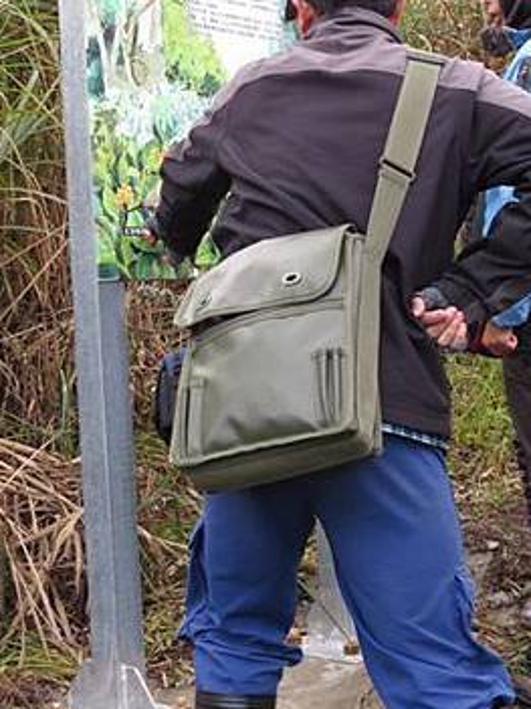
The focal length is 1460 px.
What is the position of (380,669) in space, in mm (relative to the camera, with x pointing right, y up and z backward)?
(206, -562, -2650)

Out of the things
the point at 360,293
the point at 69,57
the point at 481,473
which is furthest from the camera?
the point at 481,473

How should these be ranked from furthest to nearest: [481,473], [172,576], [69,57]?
[481,473] → [172,576] → [69,57]

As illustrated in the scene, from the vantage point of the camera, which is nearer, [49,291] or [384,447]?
[384,447]

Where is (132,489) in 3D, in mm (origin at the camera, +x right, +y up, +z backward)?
(-330, -335, -3674)

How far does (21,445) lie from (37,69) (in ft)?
3.77

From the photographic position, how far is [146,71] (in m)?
3.64

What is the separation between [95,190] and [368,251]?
110 cm

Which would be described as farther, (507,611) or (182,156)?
(507,611)

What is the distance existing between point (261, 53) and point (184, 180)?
127 centimetres

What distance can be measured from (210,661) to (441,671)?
47 cm

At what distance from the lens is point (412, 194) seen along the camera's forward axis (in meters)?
2.64

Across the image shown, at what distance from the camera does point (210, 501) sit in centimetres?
278

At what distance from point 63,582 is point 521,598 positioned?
148cm

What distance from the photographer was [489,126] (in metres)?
2.69

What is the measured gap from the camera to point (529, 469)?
3.87 meters

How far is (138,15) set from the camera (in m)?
3.61

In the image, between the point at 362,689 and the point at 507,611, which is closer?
the point at 362,689

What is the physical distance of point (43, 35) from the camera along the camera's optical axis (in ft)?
14.8

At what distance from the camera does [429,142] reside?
263 centimetres

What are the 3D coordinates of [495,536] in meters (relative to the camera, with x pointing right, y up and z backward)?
(0.81, -0.64, -5.15)

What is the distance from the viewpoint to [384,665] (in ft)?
8.65

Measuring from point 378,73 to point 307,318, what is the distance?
1.58ft
